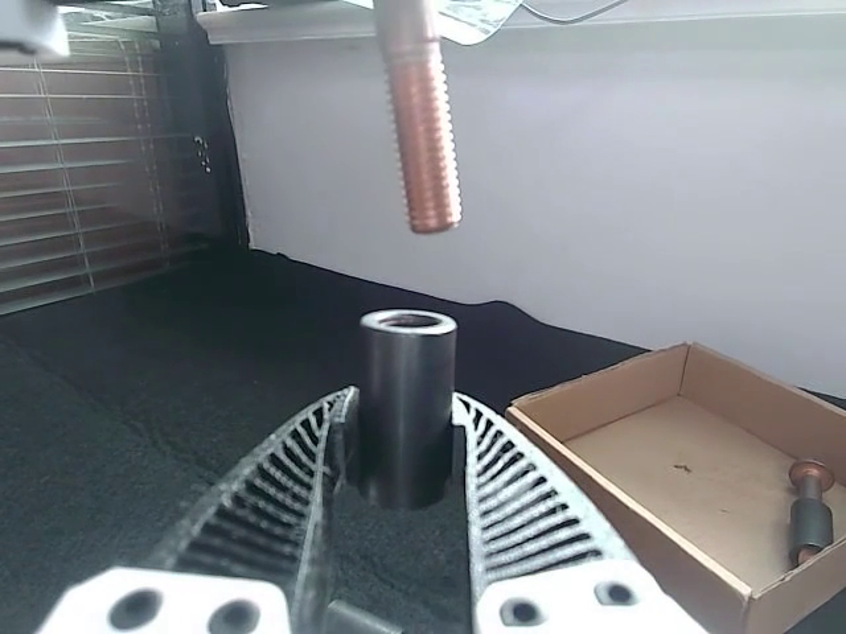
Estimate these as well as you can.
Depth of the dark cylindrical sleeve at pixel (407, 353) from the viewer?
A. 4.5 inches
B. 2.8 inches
A
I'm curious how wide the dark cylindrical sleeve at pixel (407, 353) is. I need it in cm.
1.9 centimeters
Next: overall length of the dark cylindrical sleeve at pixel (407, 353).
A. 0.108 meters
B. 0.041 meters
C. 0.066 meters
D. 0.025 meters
B
